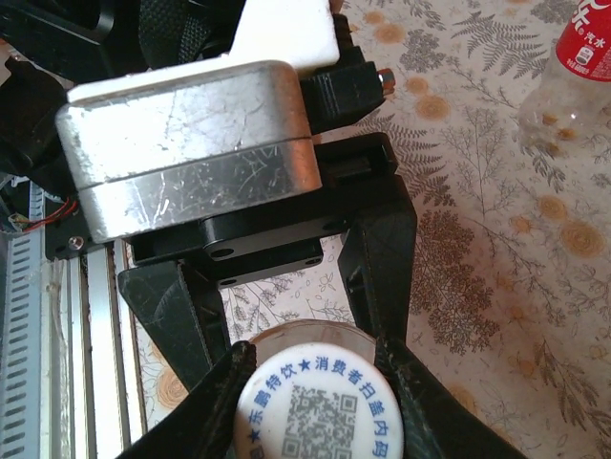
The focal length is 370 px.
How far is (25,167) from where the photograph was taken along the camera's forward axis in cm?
35.2

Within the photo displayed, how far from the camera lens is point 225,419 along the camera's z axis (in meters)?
0.064

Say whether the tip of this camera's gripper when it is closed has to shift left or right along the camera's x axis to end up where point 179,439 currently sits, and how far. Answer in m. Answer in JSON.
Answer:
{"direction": "left", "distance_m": 0.021}

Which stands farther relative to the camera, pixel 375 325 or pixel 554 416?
pixel 554 416

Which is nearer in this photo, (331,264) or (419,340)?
(419,340)

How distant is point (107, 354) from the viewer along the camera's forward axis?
1.141ft

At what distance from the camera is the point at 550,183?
38.7cm

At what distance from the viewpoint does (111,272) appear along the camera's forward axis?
0.389 m

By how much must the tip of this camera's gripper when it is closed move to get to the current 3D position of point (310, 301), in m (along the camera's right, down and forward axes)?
(0.002, 0.033, 0.259)

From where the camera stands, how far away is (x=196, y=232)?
12.7cm

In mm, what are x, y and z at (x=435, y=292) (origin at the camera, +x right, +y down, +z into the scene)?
(121, 55, 348)

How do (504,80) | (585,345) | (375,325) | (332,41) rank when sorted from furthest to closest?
(504,80), (585,345), (375,325), (332,41)

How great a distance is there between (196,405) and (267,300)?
299 mm

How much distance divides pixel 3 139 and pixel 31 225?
123 millimetres

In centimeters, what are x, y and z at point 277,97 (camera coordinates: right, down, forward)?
(-0.5, -2.2, 6.1)

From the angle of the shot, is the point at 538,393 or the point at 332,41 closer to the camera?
the point at 332,41

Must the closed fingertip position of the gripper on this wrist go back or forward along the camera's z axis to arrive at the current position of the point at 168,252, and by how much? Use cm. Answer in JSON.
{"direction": "forward", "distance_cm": 2.7}

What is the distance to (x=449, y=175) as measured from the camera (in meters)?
0.404

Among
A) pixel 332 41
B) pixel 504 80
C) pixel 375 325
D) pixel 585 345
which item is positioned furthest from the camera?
pixel 504 80

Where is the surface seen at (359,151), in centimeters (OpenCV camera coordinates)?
(1.9, -2.9, 13.2)

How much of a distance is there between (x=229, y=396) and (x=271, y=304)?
29.2 centimetres

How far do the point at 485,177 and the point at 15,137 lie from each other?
462mm

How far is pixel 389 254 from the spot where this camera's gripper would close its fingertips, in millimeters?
43

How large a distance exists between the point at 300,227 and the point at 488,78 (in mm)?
449

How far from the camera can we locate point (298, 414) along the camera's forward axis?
2.58 inches

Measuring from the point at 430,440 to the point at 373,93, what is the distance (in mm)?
61

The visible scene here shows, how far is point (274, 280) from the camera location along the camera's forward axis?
369 mm
